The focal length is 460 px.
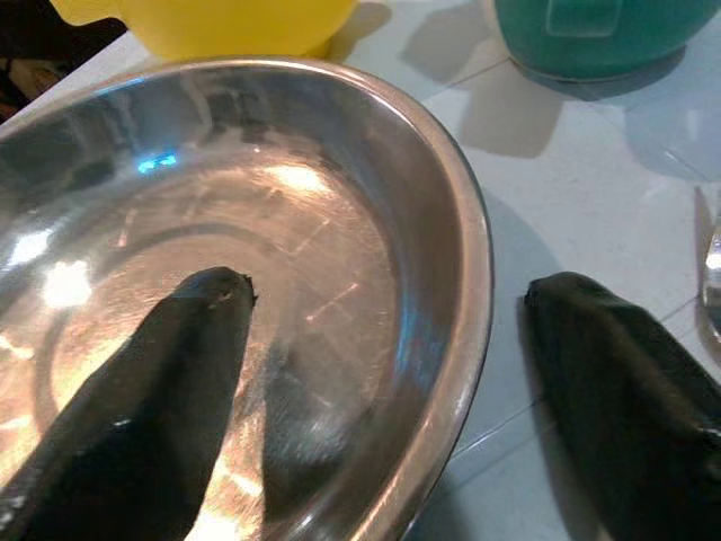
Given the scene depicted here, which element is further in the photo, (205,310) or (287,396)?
(287,396)

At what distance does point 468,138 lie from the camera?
147 millimetres

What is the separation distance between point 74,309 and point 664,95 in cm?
19.1

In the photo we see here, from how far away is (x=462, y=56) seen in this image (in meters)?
0.178

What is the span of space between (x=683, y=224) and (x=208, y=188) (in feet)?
0.454

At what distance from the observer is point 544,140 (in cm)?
13.8

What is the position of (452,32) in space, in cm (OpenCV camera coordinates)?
(3.8, -9.8, 19.1)

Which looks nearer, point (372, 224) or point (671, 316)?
point (671, 316)

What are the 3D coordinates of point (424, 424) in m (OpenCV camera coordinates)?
(0.009, 0.023, 0.067)

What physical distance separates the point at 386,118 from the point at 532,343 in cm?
6.5

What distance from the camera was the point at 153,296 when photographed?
13.7cm

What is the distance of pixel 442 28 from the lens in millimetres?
194

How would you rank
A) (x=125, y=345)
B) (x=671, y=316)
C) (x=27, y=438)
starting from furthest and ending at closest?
(x=27, y=438), (x=671, y=316), (x=125, y=345)

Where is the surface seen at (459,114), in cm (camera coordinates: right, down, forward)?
(3.3, -5.2, 15.5)

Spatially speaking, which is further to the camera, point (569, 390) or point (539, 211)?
point (539, 211)

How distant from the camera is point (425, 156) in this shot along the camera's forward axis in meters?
0.104

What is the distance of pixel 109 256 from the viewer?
14.9cm

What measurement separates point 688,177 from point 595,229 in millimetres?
31

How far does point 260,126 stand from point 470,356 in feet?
0.367

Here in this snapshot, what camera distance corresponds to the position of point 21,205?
0.511 ft

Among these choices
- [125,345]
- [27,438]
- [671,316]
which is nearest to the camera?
[125,345]

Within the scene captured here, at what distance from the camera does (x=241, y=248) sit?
0.456ft
